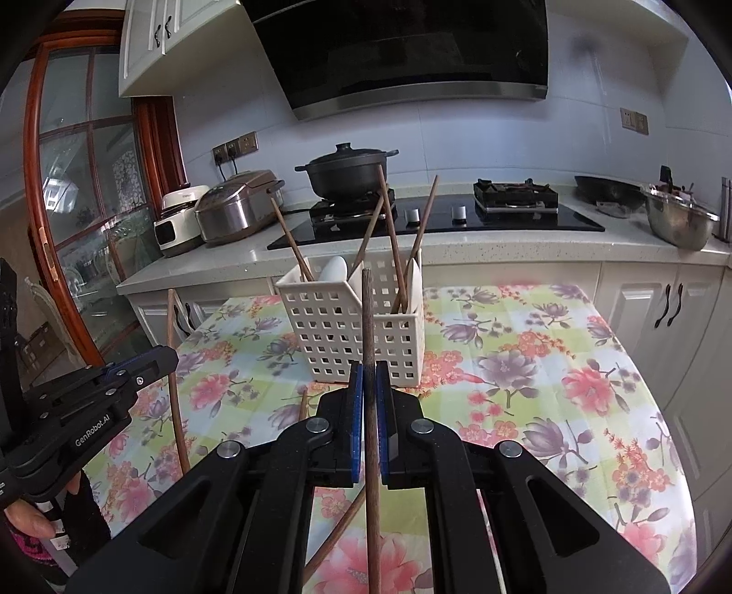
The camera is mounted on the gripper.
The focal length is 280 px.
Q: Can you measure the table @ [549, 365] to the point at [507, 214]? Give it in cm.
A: 42.8 centimetres
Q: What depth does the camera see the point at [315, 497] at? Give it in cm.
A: 21.8 centimetres
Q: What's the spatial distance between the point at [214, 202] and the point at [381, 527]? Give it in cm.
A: 92.6 centimetres
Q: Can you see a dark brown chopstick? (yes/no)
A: Yes
